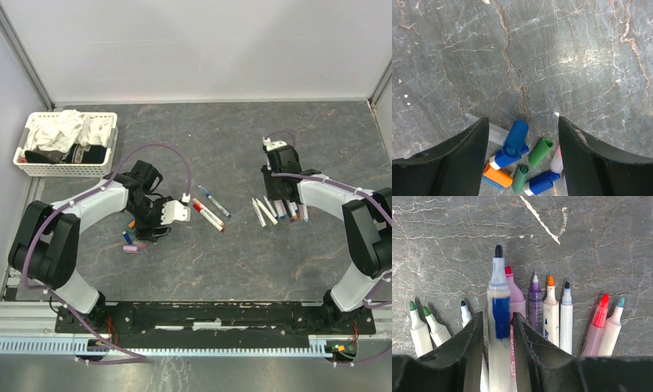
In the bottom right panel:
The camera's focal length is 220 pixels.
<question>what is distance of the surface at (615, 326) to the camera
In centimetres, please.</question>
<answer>17.2 centimetres</answer>
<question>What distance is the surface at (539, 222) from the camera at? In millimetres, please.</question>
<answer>153 millimetres</answer>
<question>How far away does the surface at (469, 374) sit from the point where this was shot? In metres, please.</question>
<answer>0.079 metres</answer>
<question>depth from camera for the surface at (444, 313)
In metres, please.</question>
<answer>0.159 metres</answer>
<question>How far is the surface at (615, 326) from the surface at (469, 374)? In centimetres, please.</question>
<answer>12.9 centimetres</answer>
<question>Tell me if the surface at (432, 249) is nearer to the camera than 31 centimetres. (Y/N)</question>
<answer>Y</answer>
